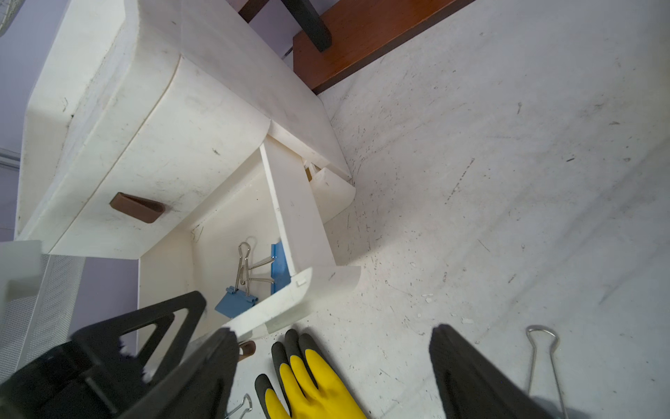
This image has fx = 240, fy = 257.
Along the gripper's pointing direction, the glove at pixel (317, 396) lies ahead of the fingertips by 8.3 centimeters.
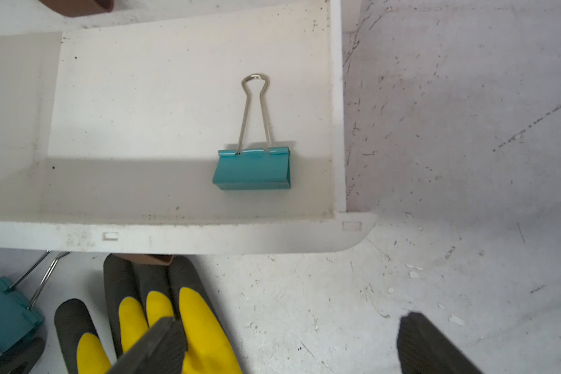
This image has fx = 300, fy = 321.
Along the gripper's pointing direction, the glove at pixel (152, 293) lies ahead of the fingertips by 7.8 centimeters.
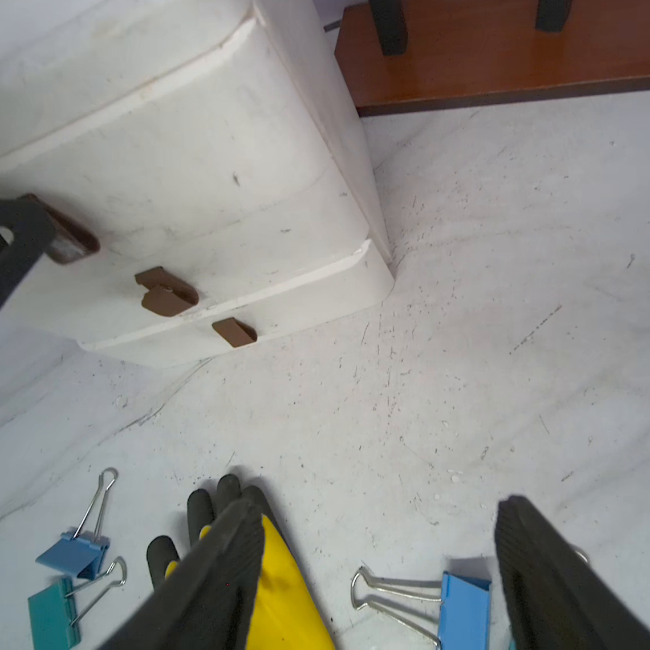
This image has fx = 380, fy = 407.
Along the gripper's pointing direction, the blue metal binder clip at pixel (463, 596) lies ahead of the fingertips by 7.9 centimeters.
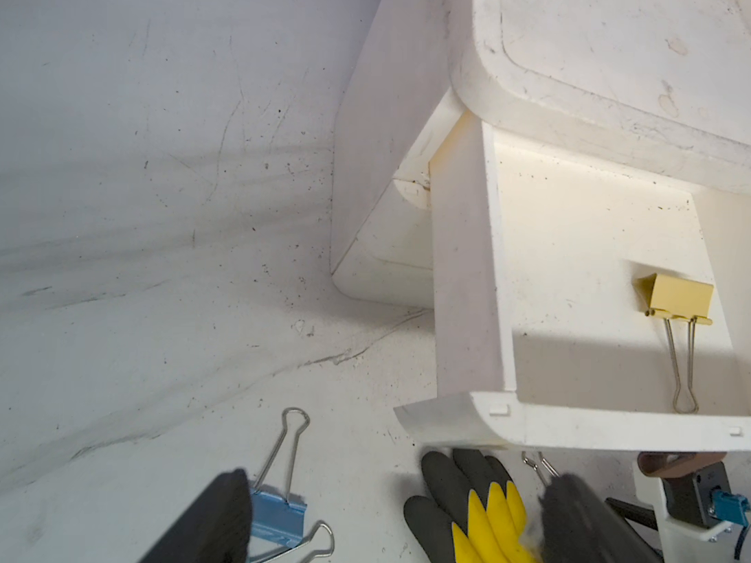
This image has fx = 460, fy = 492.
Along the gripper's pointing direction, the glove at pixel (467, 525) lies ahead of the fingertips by 15.1 centimeters.
